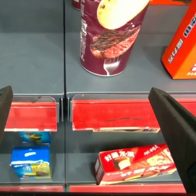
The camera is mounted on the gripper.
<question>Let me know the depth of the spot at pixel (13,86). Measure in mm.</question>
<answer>211 mm.</answer>
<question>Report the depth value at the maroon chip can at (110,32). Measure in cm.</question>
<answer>19.4 cm.</answer>
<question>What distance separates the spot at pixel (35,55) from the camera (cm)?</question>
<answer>25.1 cm.</answer>
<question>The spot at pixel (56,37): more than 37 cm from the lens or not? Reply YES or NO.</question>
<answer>NO.</answer>
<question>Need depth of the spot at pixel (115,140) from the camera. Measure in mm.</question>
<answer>632 mm.</answer>
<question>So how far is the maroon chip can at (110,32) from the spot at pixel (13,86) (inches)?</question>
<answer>5.2 in.</answer>
